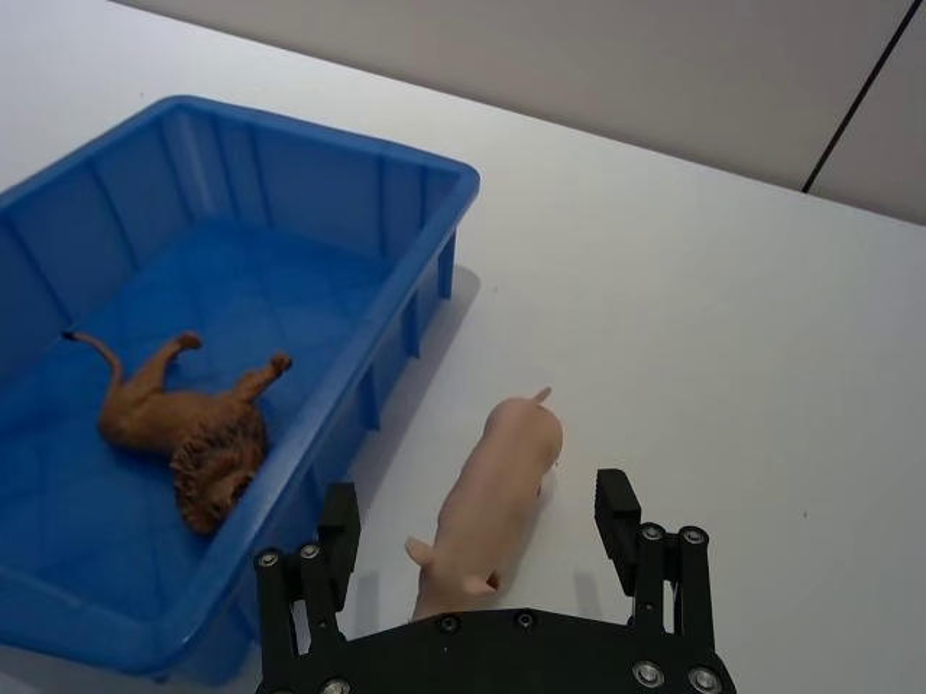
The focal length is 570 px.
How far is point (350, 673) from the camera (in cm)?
10.4
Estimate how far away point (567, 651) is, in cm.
10.7
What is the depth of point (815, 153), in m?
0.41
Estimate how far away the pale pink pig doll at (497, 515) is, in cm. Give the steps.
Real span ≈ 3.1 cm
Edges: (453, 486), (526, 534)
Span in the image = √((526 − 453)² + (534 − 486)²) = 87 px
Distance = focal length × real span ÷ span in the image = 570 × 3.1 ÷ 87 = 20.3 cm
